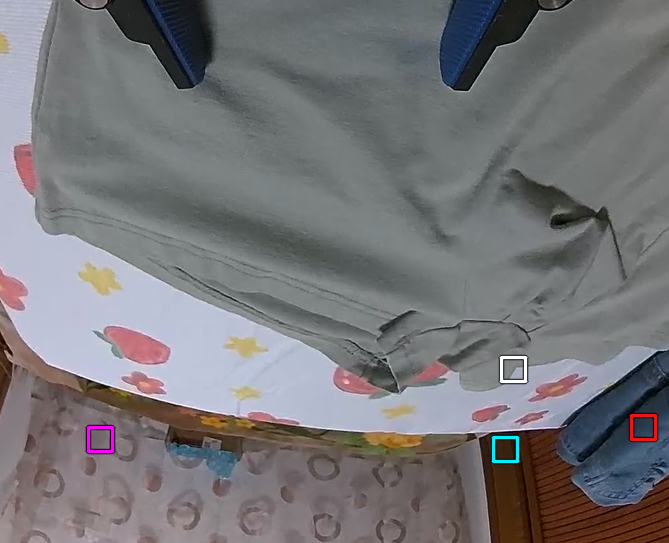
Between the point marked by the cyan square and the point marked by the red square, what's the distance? About 110.0 centimeters.
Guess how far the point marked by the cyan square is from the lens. About 128.3 centimeters.
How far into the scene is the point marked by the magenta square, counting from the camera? About 165.7 centimeters.
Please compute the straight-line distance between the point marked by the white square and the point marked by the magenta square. About 197.6 centimeters.
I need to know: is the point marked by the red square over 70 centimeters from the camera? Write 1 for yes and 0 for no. 0
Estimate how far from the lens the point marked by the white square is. About 26.8 centimeters.
